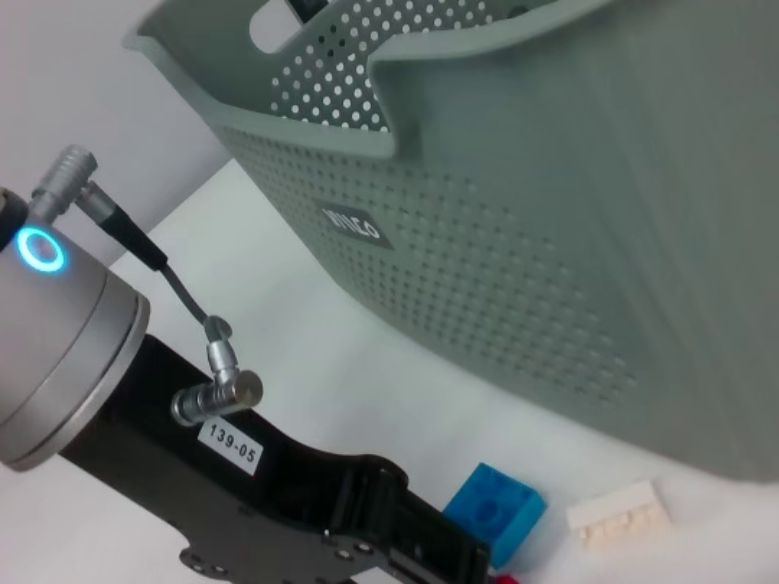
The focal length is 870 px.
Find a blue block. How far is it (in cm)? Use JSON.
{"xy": [495, 508], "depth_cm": 33.4}
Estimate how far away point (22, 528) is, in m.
0.530
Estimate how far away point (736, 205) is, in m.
0.217
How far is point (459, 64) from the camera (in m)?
0.205
